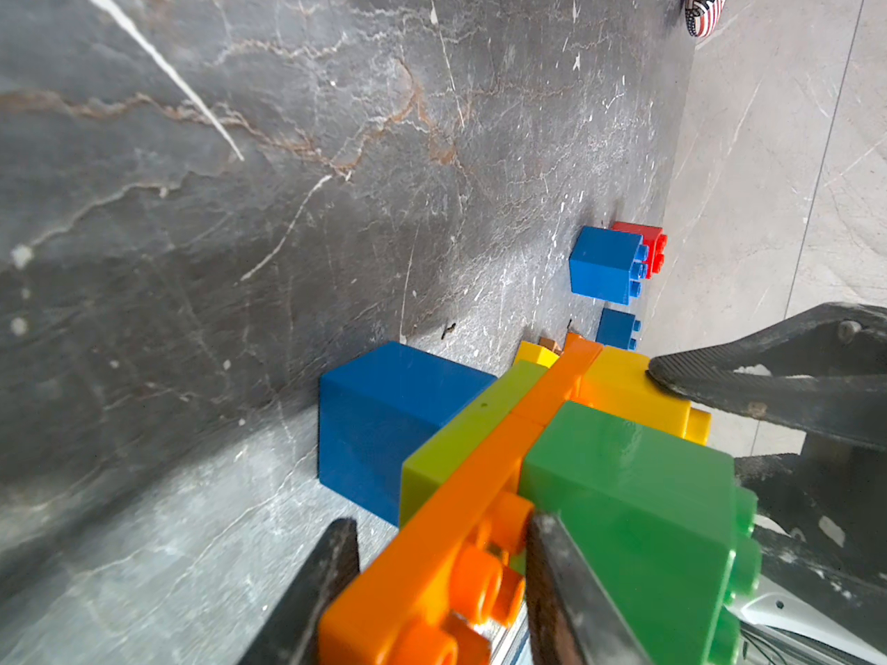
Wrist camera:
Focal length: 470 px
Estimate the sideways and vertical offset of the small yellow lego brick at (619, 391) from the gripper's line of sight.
0.051 m to the right; 0.003 m up

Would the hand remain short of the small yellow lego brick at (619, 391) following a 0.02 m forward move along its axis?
yes

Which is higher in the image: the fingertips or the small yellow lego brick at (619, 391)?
the small yellow lego brick at (619, 391)

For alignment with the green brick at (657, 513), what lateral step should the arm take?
0.038 m to the right

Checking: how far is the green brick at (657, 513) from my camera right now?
0.081 m

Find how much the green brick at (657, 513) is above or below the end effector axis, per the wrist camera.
0.018 m up

